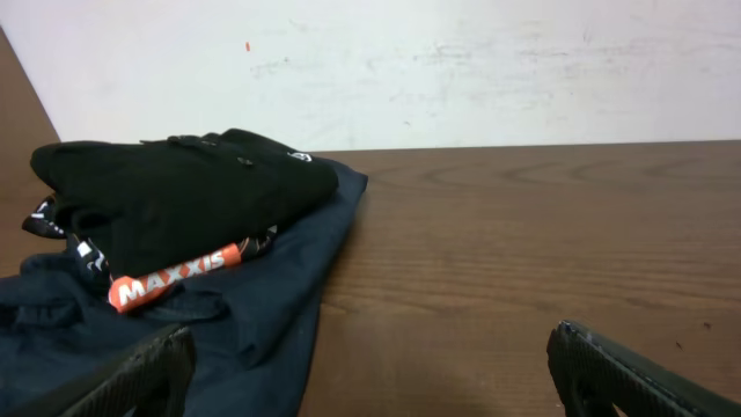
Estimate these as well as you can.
Left or right: where is the navy garment at 266,301 relative to the jaws?
left
How far away along the pointing direction is the navy garment at 266,301 from the gripper fingertips?
12.2cm
